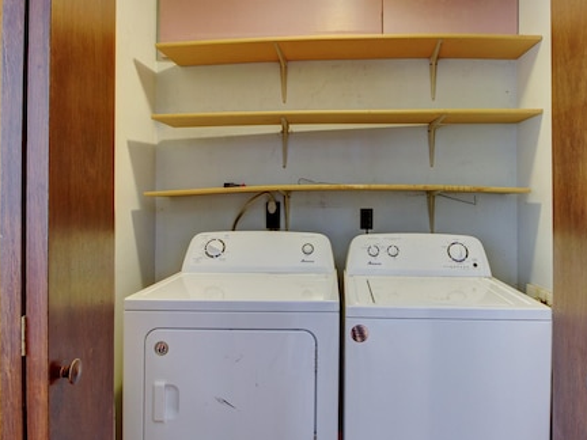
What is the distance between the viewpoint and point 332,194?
7.20ft

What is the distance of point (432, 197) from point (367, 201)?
358 mm

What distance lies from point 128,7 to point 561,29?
1.97 meters

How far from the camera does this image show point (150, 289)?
5.42 ft

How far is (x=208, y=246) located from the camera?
2.03 m

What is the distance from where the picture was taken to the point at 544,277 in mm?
1788

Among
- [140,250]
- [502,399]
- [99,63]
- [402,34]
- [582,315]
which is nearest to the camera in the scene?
[582,315]

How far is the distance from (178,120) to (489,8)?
174cm

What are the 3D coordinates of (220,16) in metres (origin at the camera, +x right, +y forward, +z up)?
(-0.39, 2.18, 1.12)

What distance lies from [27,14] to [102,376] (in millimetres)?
655

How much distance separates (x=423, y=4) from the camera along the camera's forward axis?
6.57ft

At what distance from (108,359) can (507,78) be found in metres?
2.20

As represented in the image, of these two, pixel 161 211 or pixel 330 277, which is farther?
pixel 161 211

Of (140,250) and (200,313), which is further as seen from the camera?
(140,250)

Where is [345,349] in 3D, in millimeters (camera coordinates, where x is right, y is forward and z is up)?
(190, 1380, -449)

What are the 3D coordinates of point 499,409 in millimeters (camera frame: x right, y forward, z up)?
(709, 1299, -649)

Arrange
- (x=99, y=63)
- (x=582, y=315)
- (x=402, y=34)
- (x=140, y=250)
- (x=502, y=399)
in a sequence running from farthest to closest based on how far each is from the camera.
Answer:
(x=140, y=250) → (x=402, y=34) → (x=502, y=399) → (x=99, y=63) → (x=582, y=315)

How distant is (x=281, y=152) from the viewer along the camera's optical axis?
7.33ft

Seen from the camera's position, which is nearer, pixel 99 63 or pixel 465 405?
pixel 99 63

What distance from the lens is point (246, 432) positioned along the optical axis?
1.42 metres

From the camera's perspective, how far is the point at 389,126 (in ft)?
7.01

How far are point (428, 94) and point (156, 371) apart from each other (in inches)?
72.3

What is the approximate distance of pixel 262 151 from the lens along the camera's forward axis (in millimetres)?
2259
